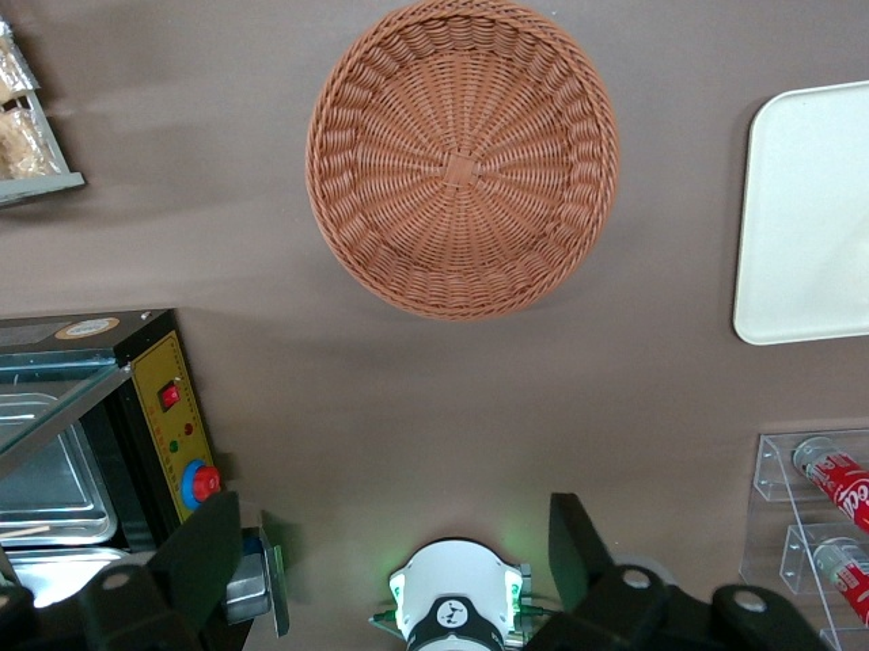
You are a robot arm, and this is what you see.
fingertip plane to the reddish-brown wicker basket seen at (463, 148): 393 mm
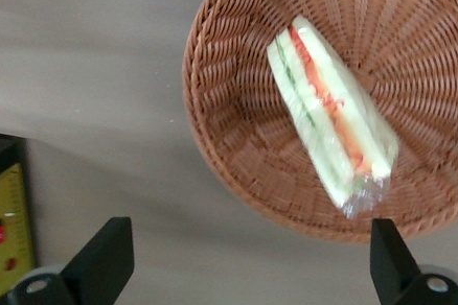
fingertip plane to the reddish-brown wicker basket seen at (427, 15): 193 mm
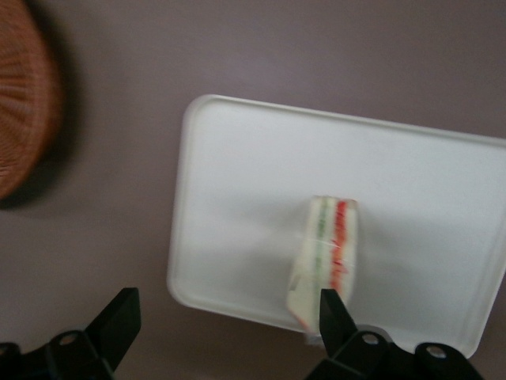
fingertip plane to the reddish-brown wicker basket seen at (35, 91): 177 mm
